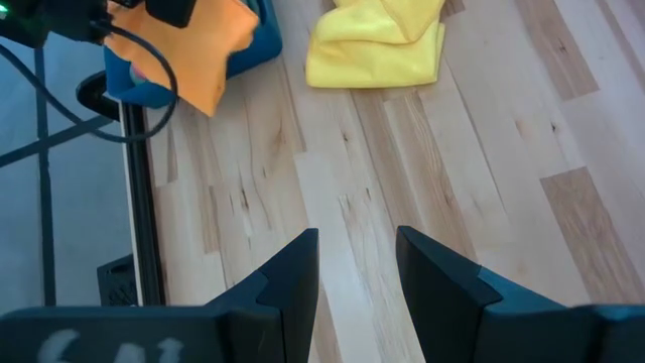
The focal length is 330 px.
**Question:** To slide the orange towel at (196, 46) to the horizontal centre of the photo, which way should it move, left or right?
**Answer:** right

**Question:** Would nudging the camera leftward bring the orange towel at (196, 46) closer to the middle of the view?
**Answer:** yes

